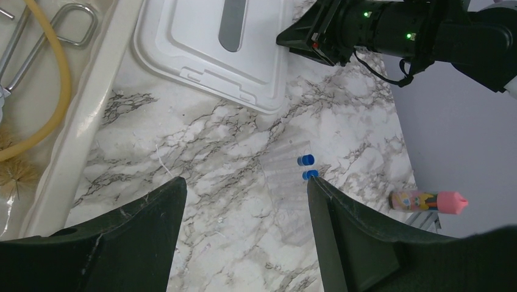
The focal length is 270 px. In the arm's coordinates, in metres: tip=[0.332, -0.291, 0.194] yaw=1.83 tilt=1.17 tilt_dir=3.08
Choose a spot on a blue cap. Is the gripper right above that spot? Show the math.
Blue cap: pixel (306, 160)
Where the gripper would land: (155, 191)
Gap right in the picture ≈ 0.143 m
Gap up in the picture ≈ 0.036 m
Picture right, in the arm's axes = (cos(yaw), sin(yaw)) = (cos(1.83), sin(1.83)) = (-0.256, 0.967)
Picture up, in the arm's axes = (-sin(yaw), cos(yaw)) = (-0.967, -0.256)
Move = gap right × picture right + gap up × picture up = 0.143 × (-0.256, 0.967) + 0.036 × (-0.967, -0.256) = (-0.071, 0.129) m
Goal = tip + move = (0.332, -0.291) + (-0.071, 0.129) = (0.261, -0.162) m
Length of the move = √((-0.071)² + 0.129²) = 0.147 m
Lined up (within 0.02 m)? 0.147 ≥ 0.02, so no
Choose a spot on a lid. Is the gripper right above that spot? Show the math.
Lid: pixel (205, 39)
Where the gripper would land: (155, 191)
Gap right in the picture ≈ 0.045 m
Gap up in the picture ≈ 0.194 m
Picture right, in the arm's axes = (cos(yaw), sin(yaw)) = (cos(1.83), sin(1.83)) = (-0.256, 0.967)
Picture up, in the arm's axes = (-sin(yaw), cos(yaw)) = (-0.967, -0.256)
Move = gap right × picture right + gap up × picture up = 0.045 × (-0.256, 0.967) + 0.194 × (-0.967, -0.256) = (-0.199, -0.006) m
Goal = tip + move = (0.332, -0.291) + (-0.199, -0.006) = (0.133, -0.297) m
Length of the move = √((-0.199)² + (-0.006)²) = 0.199 m
Lined up (within 0.02 m)? 0.199 ≥ 0.02, so no
